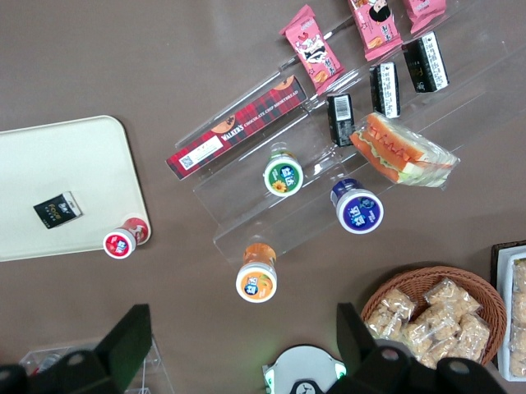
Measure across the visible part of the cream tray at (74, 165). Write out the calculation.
Real size ≈ 27.3 cm
Edge pixels: (57, 123), (75, 252)
Size in the image = sqrt((75 - 57)^2 + (252 - 123)^2) = 130 px
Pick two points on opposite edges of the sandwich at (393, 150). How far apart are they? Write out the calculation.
Real size ≈ 14.1 cm
Edge pixels: (357, 130), (445, 180)
Size in the image = sqrt((445 - 357)^2 + (180 - 130)^2) = 101 px
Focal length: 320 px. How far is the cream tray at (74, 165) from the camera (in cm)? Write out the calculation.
Depth = focal length * real size / size in the image = 320 * 27.3 / 130 = 67.2 cm
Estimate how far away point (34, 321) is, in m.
0.739
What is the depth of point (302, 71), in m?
0.553
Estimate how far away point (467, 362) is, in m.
0.089
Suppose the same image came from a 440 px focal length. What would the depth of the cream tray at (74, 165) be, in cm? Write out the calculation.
Depth = focal length * real size / size in the image = 440 * 27.3 / 130 = 92.4 cm
